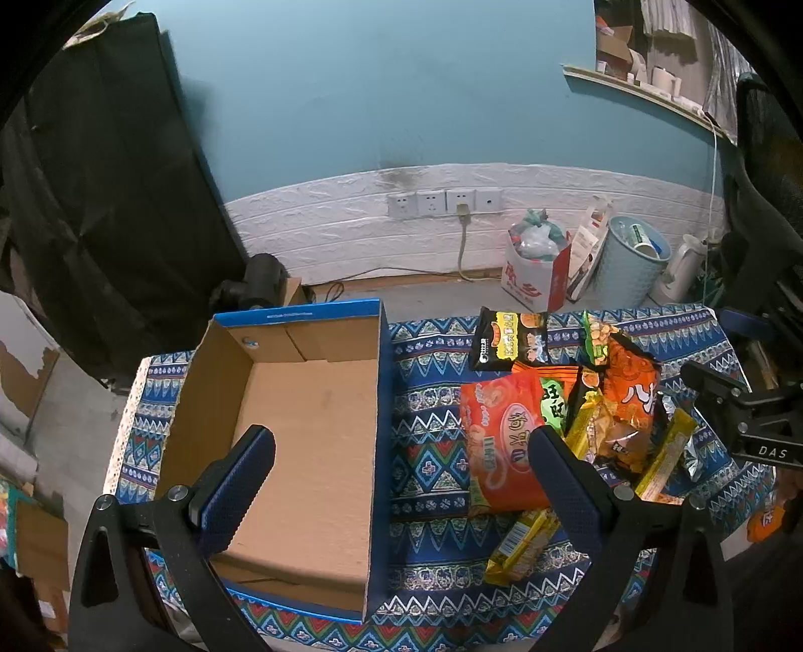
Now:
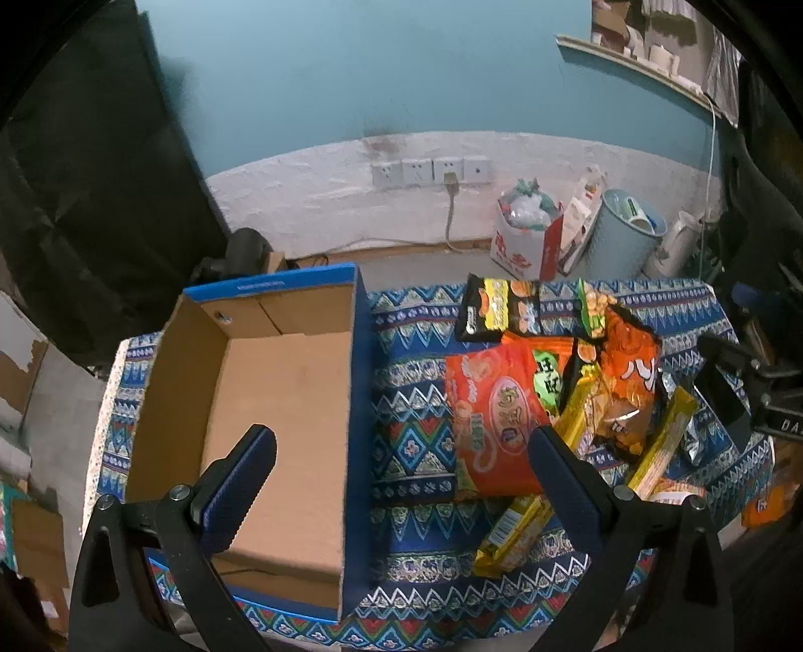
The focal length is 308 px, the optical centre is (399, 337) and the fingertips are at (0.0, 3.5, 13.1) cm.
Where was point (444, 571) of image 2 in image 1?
[458, 580]
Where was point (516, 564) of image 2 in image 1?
[524, 573]
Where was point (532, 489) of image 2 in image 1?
[539, 503]
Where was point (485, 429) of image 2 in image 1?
[496, 451]
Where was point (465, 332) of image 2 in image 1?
[478, 361]
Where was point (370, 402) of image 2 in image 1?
[390, 426]
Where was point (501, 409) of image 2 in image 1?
[511, 432]
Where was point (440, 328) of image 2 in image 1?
[455, 357]
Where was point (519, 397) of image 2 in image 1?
[527, 421]
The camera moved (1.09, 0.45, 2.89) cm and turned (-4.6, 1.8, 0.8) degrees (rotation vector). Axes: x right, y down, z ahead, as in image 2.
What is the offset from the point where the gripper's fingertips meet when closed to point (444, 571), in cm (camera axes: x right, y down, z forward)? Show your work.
Match in image 1: (458, 580)
Lens distortion: too large to triangulate
Estimated depth ≈ 21.0 cm
Right of the camera ≈ 3.9 cm
Down from the camera ≈ 20.4 cm
Offset = (right, down, depth) - fingertips = (3.9, 20.4, 21.0) - (0.0, 3.5, 13.1) = (3.9, 16.9, 7.9) cm
Is that point where the fingertips would close? no
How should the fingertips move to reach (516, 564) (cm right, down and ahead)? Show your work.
Match in image 1: (524, 573)
Lens distortion: too large to triangulate
Estimated depth ≈ 20.0 cm
Right of the camera ≈ 10.1 cm
Down from the camera ≈ 19.8 cm
Offset = (right, down, depth) - fingertips = (10.1, 19.8, 20.0) - (0.0, 3.5, 13.1) = (10.1, 16.3, 6.9) cm
Is that point where the fingertips would close? no
